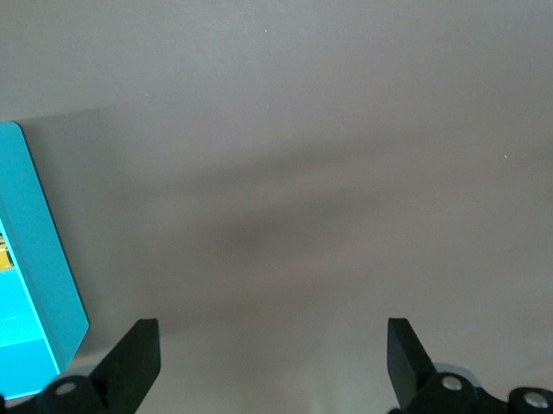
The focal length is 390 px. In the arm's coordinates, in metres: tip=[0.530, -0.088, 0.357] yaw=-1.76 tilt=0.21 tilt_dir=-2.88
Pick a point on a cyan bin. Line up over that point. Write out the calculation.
Cyan bin: at (13, 247)
Spot straight below the gripper: (265, 153)
Gap right in the image ≈ -0.273 m
Gap up in the image ≈ -0.072 m
Image right, in the arm's axes = (cos(yaw), sin(yaw)) = (cos(-1.76), sin(-1.76)) = (-0.188, -0.982)
Image up, in the arm's axes = (-sin(yaw), cos(yaw)) = (0.982, -0.188)
Move = gap right · image right + gap up · image up = -0.273 · (-0.188, -0.982) + (-0.072) · (0.982, -0.188) = (-0.019, 0.282) m
New position = tip + move = (0.530, -0.088) + (-0.019, 0.282) = (0.511, 0.194) m
Distance to move = √((-0.019)² + 0.282²) = 0.283 m
Lined up already (within 0.02 m)? 0.283 ≥ 0.02, so no
